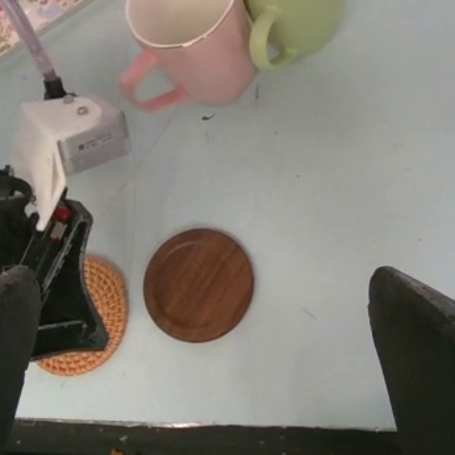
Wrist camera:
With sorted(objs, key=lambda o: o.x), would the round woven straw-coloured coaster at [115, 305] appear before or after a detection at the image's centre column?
before
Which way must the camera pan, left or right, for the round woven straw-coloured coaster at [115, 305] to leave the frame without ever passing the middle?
right
